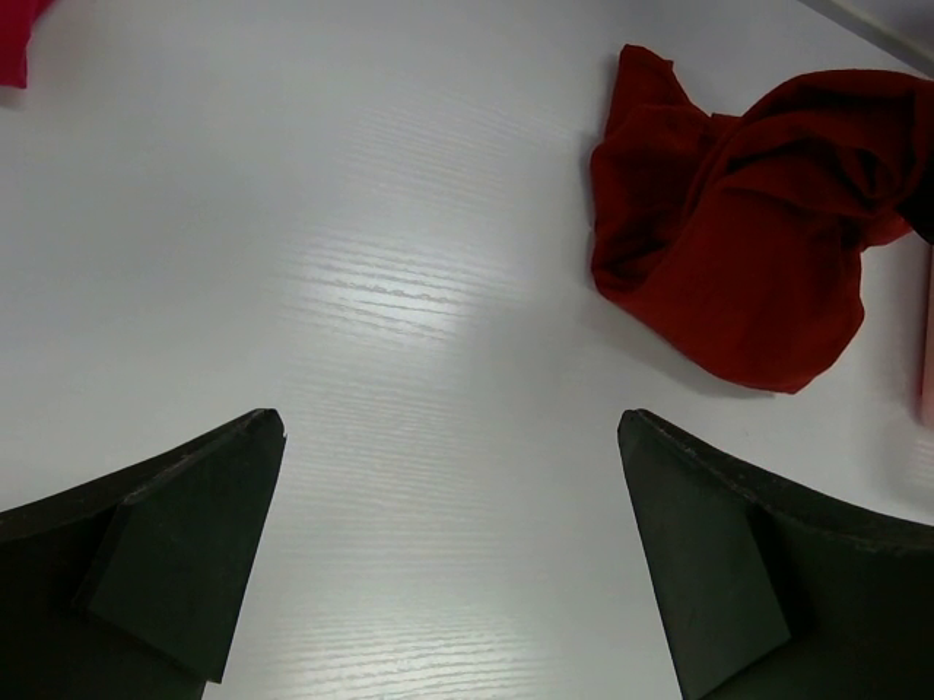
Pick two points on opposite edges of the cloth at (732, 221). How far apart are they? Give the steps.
Physical size ≈ 16.4 cm
Opposite edges: (595, 208), (894, 237)
Apparent size = √((894 - 595)² + (237 - 208)²) = 300 px
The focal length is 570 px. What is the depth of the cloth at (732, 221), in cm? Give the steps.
Depth = focal length · physical size / apparent size = 570 · 16.4 / 300 = 31.2 cm
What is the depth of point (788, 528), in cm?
7.3
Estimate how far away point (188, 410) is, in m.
0.26
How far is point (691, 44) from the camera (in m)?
0.40
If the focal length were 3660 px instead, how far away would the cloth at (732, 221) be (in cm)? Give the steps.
Depth = focal length · physical size / apparent size = 3660 · 16.4 / 300 = 200.1 cm
